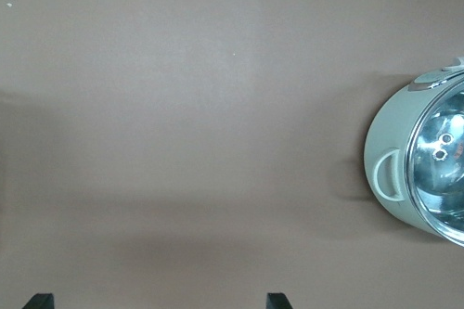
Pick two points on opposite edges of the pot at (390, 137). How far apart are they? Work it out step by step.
Real size: about 22.2 cm
Edges: (420, 75), (420, 228)
Size in pixels = 228 - 75 = 153 px
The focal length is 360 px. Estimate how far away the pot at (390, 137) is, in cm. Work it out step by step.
Depth = focal length * real size / size in pixels = 360 * 22.2 / 153 = 52.2 cm
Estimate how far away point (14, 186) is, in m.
0.620
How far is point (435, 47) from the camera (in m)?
0.575
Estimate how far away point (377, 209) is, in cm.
61.1
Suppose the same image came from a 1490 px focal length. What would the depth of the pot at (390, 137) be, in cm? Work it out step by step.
Depth = focal length * real size / size in pixels = 1490 * 22.2 / 153 = 216.2 cm
